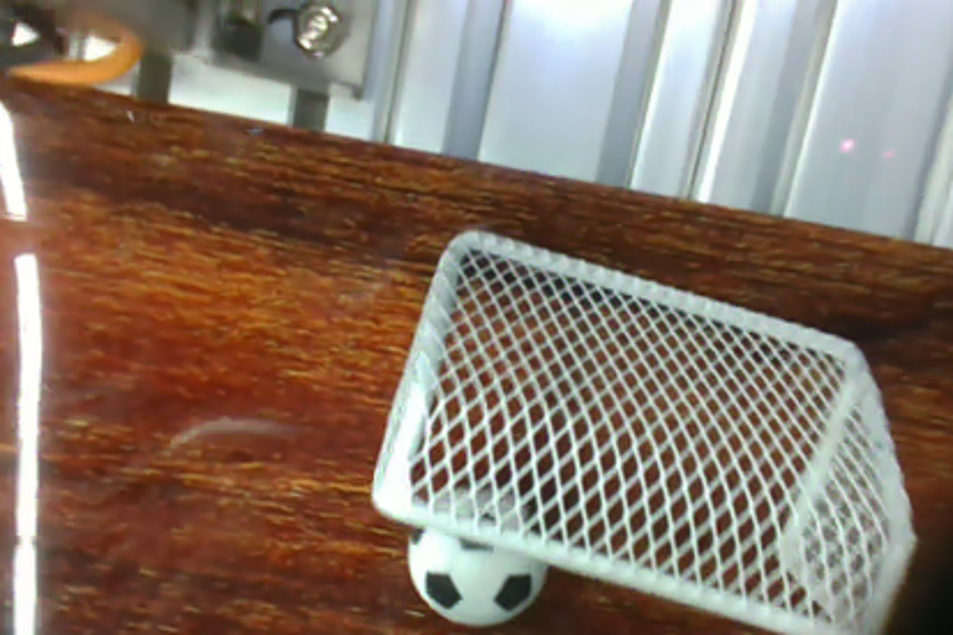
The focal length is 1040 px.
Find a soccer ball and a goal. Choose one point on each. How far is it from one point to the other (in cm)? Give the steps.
Soccer ball: pixel (478, 576), depth ~ 25.0 cm
Goal: pixel (649, 439), depth ~ 27.4 cm
Gap in the image plane ~ 5.6 cm
Depth gap = 27.4 - 25.0 = 2.4 cm
Total distance = sqrt(gap in the image plane**2 + depth gap**2) = sqrt(5.6**2 + 2.4**2) = 6.1 cm
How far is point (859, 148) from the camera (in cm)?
26.6
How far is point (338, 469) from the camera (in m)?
0.281
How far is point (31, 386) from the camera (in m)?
0.276
